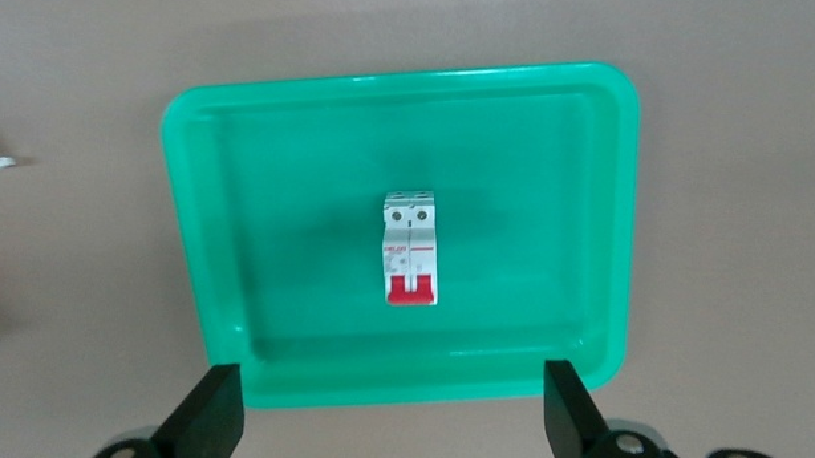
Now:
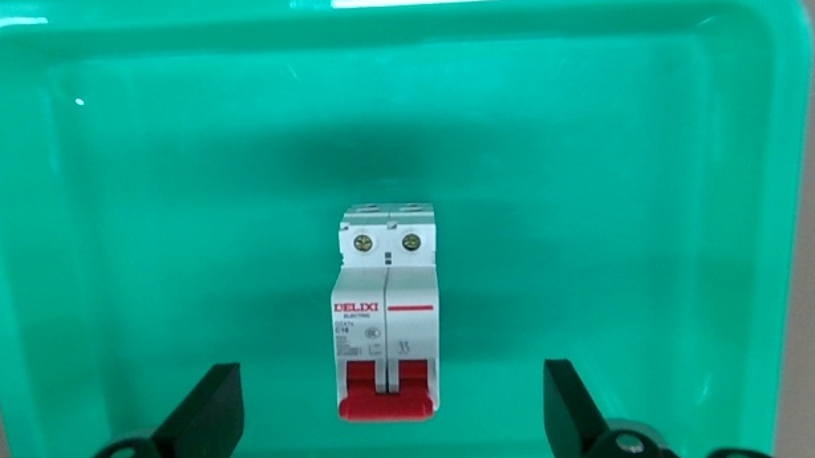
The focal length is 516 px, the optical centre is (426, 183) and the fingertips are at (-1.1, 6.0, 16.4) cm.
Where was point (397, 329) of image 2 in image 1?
[415, 259]
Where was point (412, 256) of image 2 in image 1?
[422, 222]
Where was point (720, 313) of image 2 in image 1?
[599, 251]
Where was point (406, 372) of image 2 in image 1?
[420, 280]
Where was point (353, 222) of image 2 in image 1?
[390, 204]
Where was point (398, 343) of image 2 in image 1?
[416, 266]
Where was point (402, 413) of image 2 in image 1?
[419, 300]
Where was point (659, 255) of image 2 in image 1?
[566, 217]
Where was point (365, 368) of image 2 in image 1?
[400, 278]
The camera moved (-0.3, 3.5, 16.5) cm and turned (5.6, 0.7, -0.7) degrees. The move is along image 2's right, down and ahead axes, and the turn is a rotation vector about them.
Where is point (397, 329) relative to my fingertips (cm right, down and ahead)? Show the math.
In image 1: (415, 259)
Lens distortion: small
Corrected for the turn = (415, 259) rotated by (-5.6, -0.7, 0.7) degrees = (407, 311)
Parallax in y = 311 - 329 = -18 px
Pixels from centre = 311 - 183 = 128 px
Depth = (focal length * move down - pixels from centre * move ahead) / parallax = (516 * 3.5 - 128 * 16.5) / (-18) = (1806 - 2112) / (-18) = -306 / (-18) = 17.0 cm
Right of the camera = (x - centre x) * depth / focal length = (397 - 426) * 17.0 / 516 = -1.0 cm
Down from the camera = (y - centre y) * depth / focal length = (329 - 183) * 17.0 / 516 = 4.8 cm
From the fingertips = (right, down, depth) - fingertips = (-1.0, 4.8, 17.0) - (-1.1, 6.0, 16.4) = (0.1, -1.2, 0.6) cm
Between the fingers? maybe
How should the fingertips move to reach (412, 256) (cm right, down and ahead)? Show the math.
In image 1: (422, 222)
Lens distortion: small
Corrected for the turn = (422, 222) rotated by (-5.6, -0.7, 0.7) degrees = (415, 273)
Parallax in y = 273 - 256 = 17 px
Pixels from centre = 273 - 183 = 90 px
Depth = (focal length * move down - pixels from centre * move ahead) / parallax = (516 * 3.5 - 90 * 16.5) / 17 = (1806 - 1485) / 17 = 321 / 17 = 18.9 cm
Right of the camera = (x - centre x) * depth / focal length = (412 - 426) * 18.9 / 516 = -0.5 cm
Down from the camera = (y - centre y) * depth / focal length = (256 - 183) * 18.9 / 516 = 2.7 cm
From the fingertips = (right, down, depth) - fingertips = (-0.5, 2.7, 18.9) - (-1.1, 6.0, 16.4) = (0.6, -3.3, 2.5) cm
Between the fingers? no
